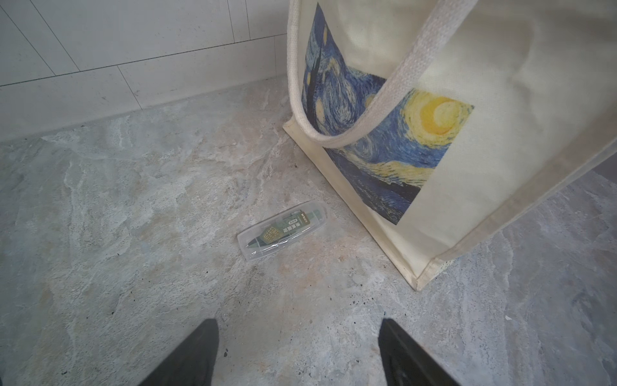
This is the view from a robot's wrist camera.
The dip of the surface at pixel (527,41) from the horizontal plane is 74°.
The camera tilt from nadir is 37°.
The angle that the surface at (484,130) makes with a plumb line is 7°.
